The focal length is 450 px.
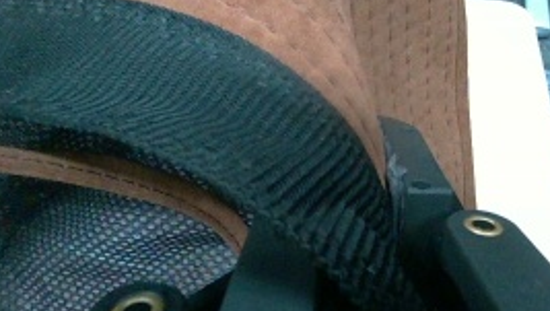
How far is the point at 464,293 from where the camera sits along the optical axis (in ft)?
0.198

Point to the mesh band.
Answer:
(188, 114)

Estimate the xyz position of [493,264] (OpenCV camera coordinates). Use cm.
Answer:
(3.0, 1.5, 5.9)

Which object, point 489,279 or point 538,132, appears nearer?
point 489,279

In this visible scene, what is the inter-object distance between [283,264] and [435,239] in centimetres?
2.6

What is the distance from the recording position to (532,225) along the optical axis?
0.255 meters

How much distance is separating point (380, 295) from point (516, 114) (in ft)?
0.973

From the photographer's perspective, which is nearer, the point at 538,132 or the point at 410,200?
the point at 410,200

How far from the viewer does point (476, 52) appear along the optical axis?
0.351 m

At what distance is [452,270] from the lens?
2.54 inches

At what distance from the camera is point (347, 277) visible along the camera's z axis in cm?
6.1

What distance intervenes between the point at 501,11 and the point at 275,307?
411mm

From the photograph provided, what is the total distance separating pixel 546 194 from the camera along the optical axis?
0.874ft

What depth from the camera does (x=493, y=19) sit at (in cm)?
37.5

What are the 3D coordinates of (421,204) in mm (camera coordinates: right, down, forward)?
(25, 9, 76)

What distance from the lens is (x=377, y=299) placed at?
0.062 metres
